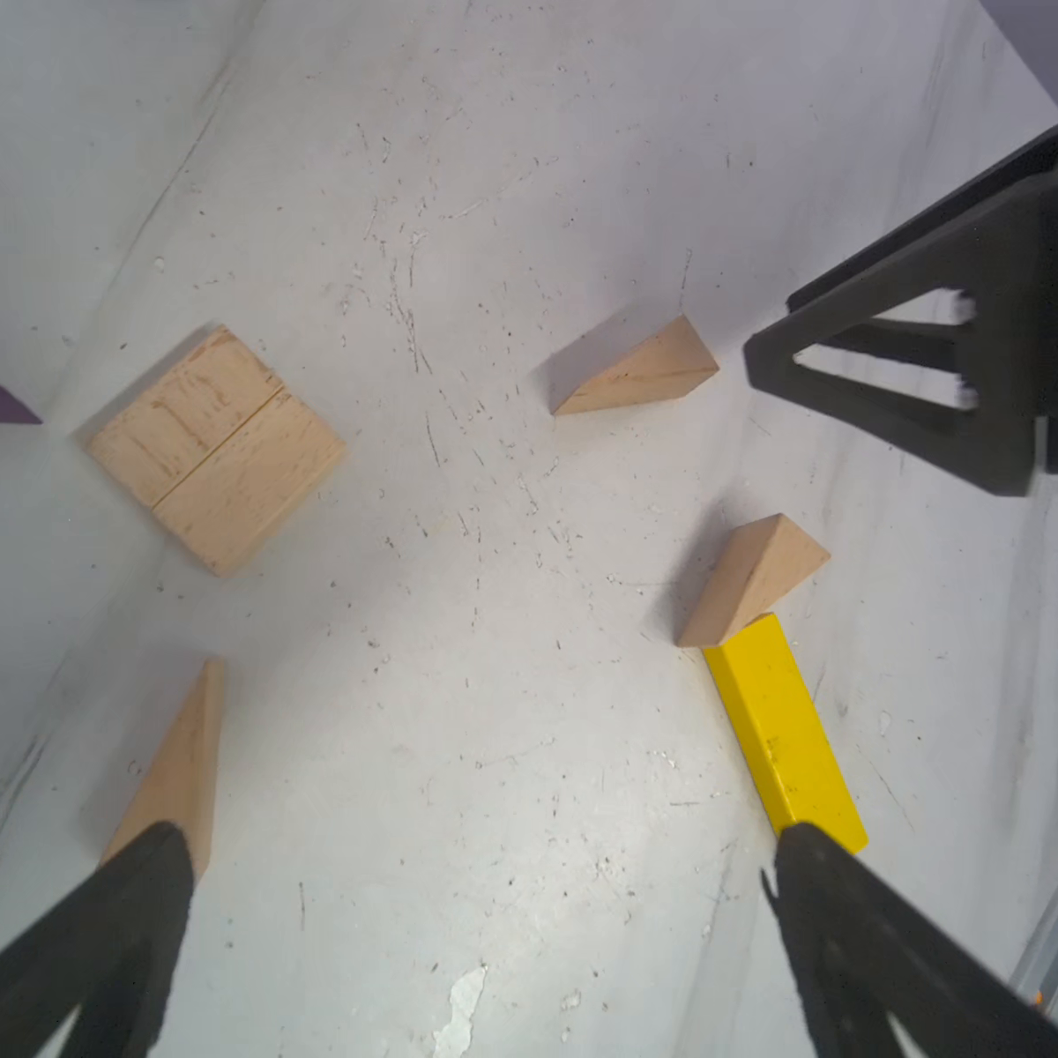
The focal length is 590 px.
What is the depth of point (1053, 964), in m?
0.260
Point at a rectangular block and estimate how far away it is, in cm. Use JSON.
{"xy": [763, 692], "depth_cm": 23.0}
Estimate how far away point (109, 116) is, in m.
0.219
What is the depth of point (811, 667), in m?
0.255
